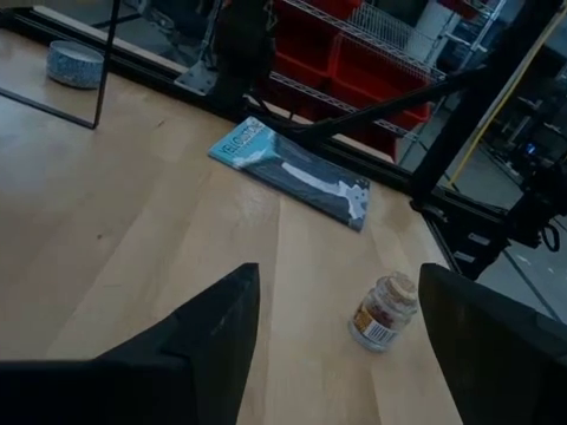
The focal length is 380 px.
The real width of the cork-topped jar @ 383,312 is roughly 4 cm.
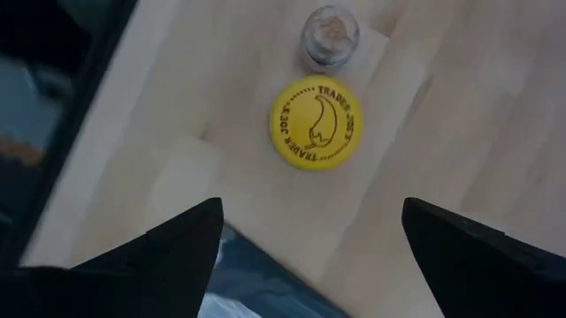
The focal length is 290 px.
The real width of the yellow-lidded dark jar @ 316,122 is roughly 5 cm.
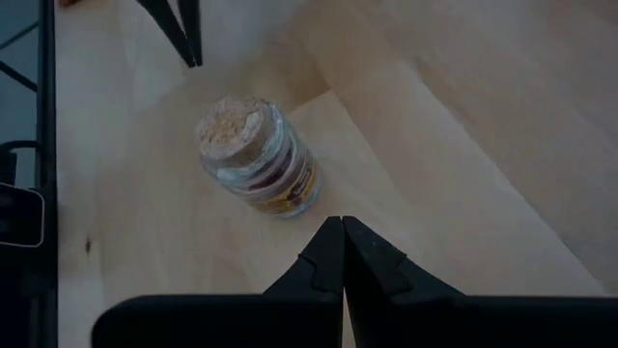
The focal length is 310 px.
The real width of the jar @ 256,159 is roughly 4 cm.
